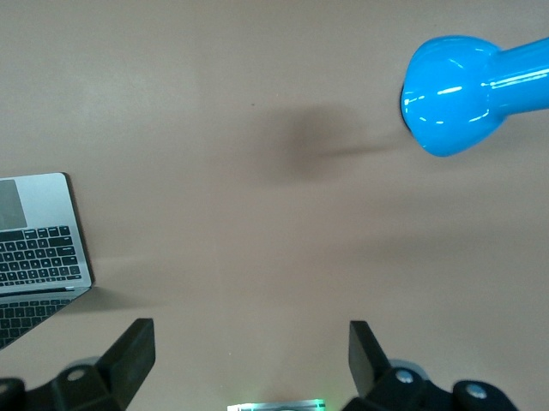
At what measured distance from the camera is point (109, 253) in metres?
0.59

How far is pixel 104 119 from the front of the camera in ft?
1.77

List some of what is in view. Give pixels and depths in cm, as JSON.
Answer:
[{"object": "laptop", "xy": [39, 249], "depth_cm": 57.7}]

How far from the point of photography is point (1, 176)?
55.7 cm

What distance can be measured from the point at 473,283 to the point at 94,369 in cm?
66.4

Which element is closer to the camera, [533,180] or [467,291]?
[533,180]

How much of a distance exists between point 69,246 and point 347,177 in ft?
1.64

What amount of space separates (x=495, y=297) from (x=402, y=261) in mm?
198

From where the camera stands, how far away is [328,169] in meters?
0.56

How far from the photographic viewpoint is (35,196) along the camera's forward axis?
55.6 cm

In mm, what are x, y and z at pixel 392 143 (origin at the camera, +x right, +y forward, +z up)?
(194, 554, 106)

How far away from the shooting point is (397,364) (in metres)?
0.65

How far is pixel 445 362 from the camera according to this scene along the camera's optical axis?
65.1cm

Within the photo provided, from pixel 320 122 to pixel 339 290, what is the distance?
305 mm

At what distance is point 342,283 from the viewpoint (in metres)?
0.61

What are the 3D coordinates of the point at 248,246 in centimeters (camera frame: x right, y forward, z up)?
(-5.0, 59.1, -7.0)

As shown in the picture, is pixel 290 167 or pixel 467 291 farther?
pixel 467 291

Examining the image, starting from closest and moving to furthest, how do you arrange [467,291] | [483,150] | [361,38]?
1. [361,38]
2. [483,150]
3. [467,291]
